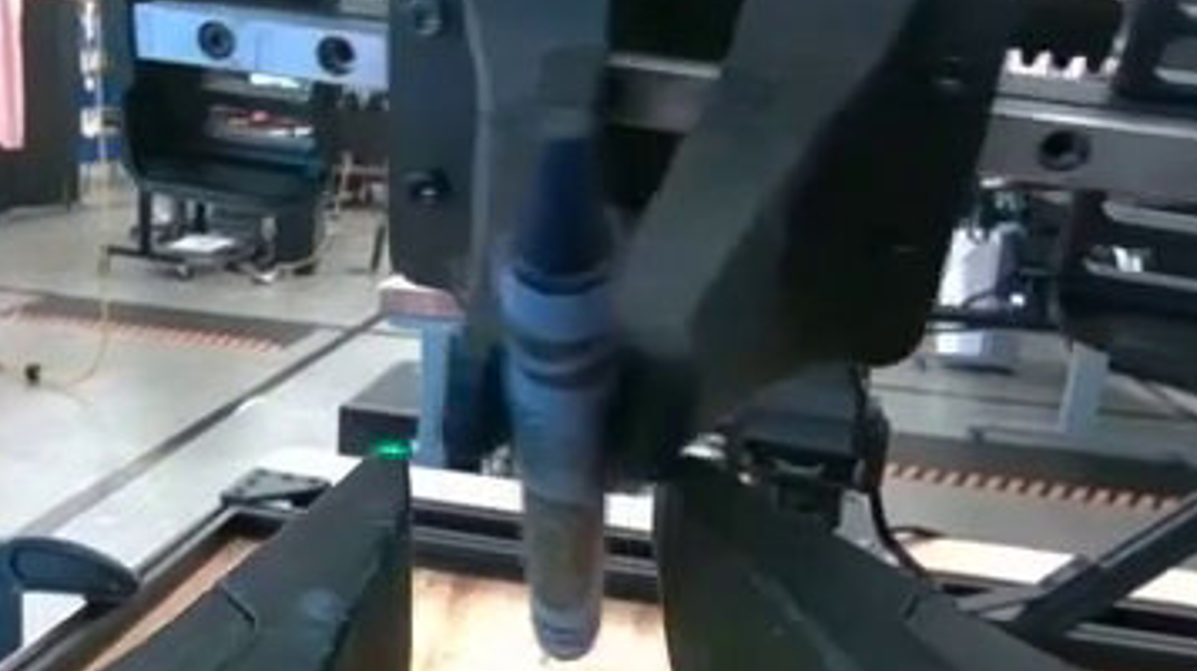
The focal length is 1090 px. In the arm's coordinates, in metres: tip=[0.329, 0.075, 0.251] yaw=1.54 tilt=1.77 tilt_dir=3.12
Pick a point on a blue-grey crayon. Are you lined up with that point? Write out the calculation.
Blue-grey crayon: pixel (551, 427)
Where the gripper would land if lowered straight down: (544, 596)
Offset right in the image ≈ -0.001 m
Offset up in the image ≈ -0.018 m, ignoring height (the point only appears above the landing spot because of the viewpoint)
Image right, in the arm's axes = (cos(yaw), sin(yaw)) = (cos(1.54), sin(1.54)) = (0.031, 1.000)
Image up, in the arm's axes = (-sin(yaw), cos(yaw)) = (-1.000, 0.031)
Move = offset right × image right + offset up × image up = -0.001 × (0.031, 1.000) + (-0.018) × (-1.000, 0.031) = (0.018, -0.002) m
New position = tip + move = (0.329, 0.075) + (0.018, -0.002) = (0.347, 0.073) m
Distance to move = √(0.018² + (-0.002)²) = 0.018 m
Lined up (within 0.02 m)? 0.018 < 0.02, so yes
